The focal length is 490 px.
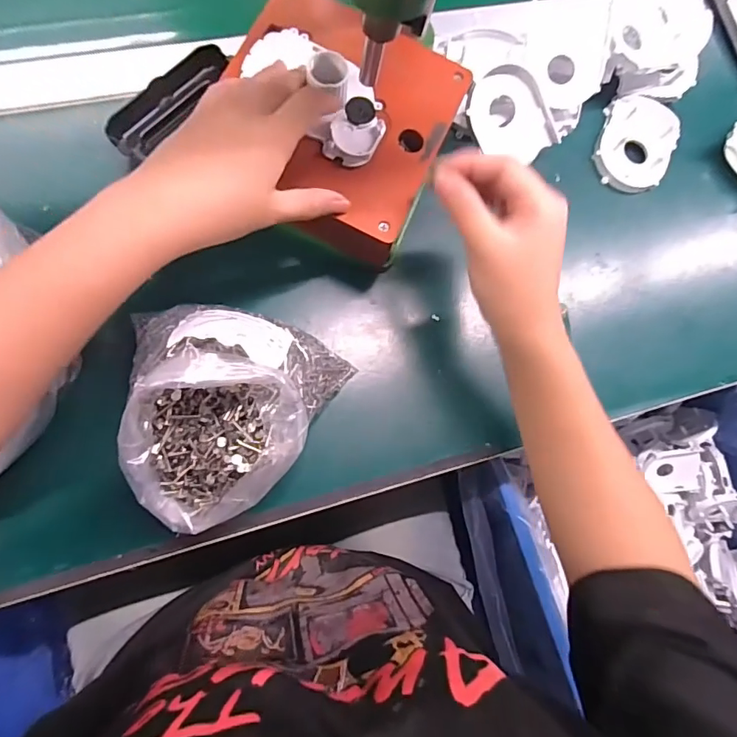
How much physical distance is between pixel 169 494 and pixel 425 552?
1.052 ft

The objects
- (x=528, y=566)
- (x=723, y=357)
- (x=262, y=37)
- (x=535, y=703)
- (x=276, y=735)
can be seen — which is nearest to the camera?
(x=276, y=735)

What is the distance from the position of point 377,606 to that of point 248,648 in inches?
3.39

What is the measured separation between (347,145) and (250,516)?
258mm

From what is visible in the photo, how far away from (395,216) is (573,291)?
180 millimetres

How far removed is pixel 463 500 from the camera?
1.820ft

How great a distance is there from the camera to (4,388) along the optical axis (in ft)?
0.772

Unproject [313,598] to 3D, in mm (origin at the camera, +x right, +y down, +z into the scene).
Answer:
(-41, 171, 363)

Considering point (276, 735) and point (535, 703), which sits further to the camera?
point (535, 703)

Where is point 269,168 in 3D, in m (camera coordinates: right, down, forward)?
(-0.055, -0.111, 0.272)

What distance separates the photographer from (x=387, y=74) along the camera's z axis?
0.340m

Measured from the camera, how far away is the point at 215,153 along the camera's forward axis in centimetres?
25.8

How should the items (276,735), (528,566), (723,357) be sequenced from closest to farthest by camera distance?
(276,735) < (723,357) < (528,566)

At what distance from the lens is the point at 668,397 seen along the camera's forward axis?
15.94 inches

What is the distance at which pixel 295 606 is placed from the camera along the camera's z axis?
35.1cm

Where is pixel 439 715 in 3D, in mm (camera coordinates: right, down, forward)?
(30, 148, 209)

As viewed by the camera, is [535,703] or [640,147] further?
[640,147]

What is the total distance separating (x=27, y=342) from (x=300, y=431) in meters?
0.143

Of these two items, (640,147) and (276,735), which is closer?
(276,735)

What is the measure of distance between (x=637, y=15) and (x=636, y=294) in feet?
0.779

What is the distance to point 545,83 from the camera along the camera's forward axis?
1.343 feet

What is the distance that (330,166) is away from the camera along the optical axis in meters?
0.323

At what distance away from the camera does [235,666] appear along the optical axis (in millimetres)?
233
